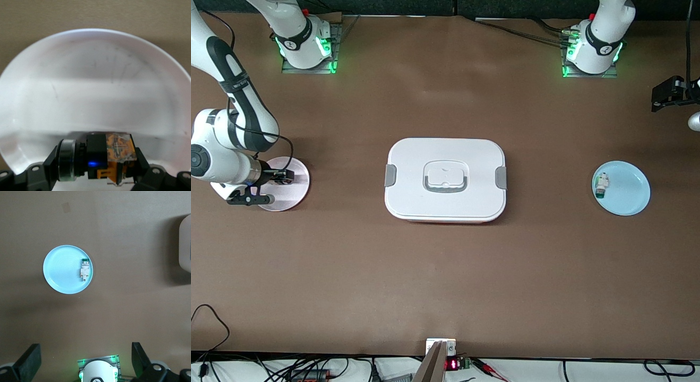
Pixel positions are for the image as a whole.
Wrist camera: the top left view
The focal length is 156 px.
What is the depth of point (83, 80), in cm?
13.5
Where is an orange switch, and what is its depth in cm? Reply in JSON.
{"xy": [110, 152], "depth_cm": 12.5}
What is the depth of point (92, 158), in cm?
12.1
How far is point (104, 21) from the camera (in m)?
0.119
